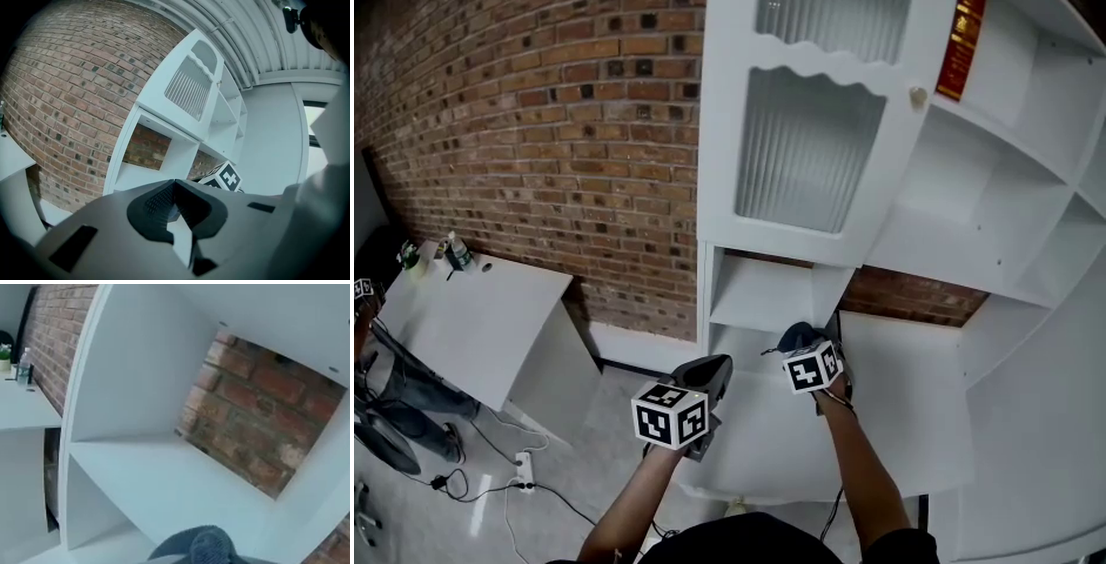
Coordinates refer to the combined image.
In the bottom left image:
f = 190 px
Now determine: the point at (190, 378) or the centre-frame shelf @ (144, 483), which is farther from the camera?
The point at (190, 378)
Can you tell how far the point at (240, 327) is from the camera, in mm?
Approximately 269 mm
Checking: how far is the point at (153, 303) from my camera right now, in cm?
Approximately 23.5 cm
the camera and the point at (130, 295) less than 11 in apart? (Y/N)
Y
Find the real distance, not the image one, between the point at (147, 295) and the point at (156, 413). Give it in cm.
Approximately 18.7 cm
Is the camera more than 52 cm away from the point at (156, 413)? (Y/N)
N
